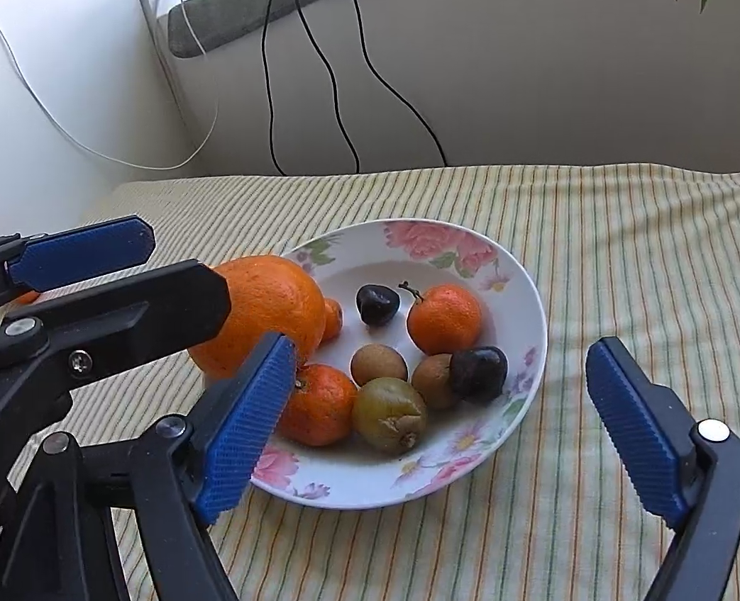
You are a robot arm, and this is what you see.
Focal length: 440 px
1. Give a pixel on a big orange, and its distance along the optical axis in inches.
(267, 310), 7.1 inches
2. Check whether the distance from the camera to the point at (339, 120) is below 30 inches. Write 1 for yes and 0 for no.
1
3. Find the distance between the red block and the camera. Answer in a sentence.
The camera can't see the red block from here.
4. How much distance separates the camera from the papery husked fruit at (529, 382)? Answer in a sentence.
I can't tell, because I don't see any papery husked fruit.
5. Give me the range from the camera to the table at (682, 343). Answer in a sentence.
It's roughly 7.2 inches from the lens.
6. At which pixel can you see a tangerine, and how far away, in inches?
(444, 318), 7.9 inches
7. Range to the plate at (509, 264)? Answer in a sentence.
That's 8.5 inches.
